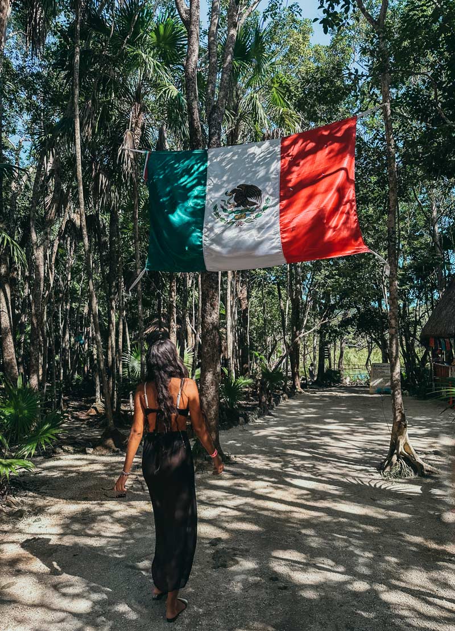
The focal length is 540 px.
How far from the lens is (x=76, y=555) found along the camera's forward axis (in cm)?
459

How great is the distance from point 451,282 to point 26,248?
1365 centimetres

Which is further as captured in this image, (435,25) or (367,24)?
(367,24)

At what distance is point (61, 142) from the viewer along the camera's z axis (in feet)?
34.8

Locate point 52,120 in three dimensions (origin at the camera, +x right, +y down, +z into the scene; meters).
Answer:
(-4.22, -4.70, 12.90)

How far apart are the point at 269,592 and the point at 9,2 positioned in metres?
8.29

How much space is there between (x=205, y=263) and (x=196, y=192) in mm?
986

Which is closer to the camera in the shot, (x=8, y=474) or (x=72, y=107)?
(x=8, y=474)

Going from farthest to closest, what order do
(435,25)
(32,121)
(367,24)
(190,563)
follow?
(367,24) > (32,121) > (435,25) > (190,563)

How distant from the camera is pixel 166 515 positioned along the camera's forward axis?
11.4 feet

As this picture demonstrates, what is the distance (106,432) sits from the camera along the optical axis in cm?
970

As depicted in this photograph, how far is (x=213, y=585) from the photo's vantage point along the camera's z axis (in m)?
3.96

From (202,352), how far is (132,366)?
6.59 meters

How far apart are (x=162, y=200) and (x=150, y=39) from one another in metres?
6.42

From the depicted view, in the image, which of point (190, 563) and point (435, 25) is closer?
point (190, 563)

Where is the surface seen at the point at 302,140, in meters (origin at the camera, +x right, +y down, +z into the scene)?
(0.96, -2.24, 6.83)

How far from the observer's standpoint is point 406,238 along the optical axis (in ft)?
61.4

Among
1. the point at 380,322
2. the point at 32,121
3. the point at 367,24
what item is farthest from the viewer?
the point at 380,322

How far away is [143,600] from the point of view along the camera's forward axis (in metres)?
3.72

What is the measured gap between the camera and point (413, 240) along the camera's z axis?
19016 mm

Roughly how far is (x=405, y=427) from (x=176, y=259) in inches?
152

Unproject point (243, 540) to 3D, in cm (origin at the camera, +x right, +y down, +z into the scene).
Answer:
(14, 206, 489)

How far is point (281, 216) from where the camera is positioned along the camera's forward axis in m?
6.70
